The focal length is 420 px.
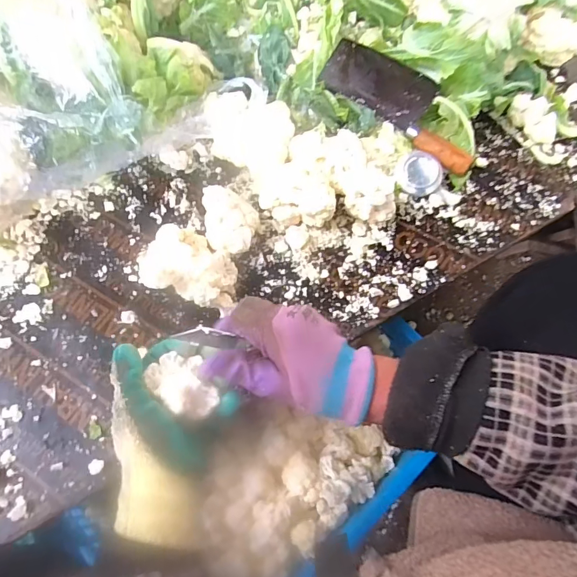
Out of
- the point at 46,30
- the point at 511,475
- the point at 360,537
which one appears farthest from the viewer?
the point at 46,30

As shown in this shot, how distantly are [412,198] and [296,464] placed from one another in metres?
0.40

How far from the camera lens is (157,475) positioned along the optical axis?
1.048 feet

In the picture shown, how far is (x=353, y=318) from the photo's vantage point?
52.0 centimetres

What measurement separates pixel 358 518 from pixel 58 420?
0.37 m

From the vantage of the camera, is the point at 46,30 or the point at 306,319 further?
the point at 46,30

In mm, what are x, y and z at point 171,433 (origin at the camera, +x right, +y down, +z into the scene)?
(-95, 118, 345)

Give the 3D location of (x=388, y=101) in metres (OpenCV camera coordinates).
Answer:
(0.152, -0.284, 0.642)

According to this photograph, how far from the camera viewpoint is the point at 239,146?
0.61 metres

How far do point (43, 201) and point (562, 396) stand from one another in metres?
0.64

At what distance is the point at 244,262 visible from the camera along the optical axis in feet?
1.82

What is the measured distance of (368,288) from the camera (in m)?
0.54

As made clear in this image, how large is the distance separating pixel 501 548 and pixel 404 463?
319 mm

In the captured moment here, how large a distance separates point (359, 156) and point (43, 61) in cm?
43.5

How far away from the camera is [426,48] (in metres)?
0.63

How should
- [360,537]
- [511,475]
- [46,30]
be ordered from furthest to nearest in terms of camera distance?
[46,30]
[360,537]
[511,475]

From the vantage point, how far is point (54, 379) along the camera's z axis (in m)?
0.49

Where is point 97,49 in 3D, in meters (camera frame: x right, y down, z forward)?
(-0.242, -0.303, 0.536)

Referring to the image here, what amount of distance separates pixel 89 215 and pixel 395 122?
46.6cm

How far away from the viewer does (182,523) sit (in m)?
0.32

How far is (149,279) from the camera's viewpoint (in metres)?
0.48

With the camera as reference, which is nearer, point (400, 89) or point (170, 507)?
point (170, 507)

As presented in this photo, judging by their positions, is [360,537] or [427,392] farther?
[360,537]
